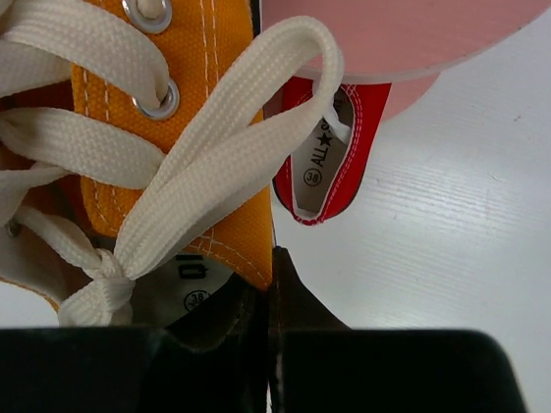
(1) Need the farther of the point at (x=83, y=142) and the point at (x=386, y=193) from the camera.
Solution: the point at (x=386, y=193)
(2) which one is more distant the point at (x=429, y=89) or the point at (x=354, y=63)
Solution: the point at (x=429, y=89)
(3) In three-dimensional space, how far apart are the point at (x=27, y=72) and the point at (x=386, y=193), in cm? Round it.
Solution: 29 cm
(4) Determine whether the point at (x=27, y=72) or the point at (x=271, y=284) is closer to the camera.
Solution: the point at (x=27, y=72)
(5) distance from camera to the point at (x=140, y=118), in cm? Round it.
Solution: 8 cm
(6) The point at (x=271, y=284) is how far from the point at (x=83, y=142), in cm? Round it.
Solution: 6 cm
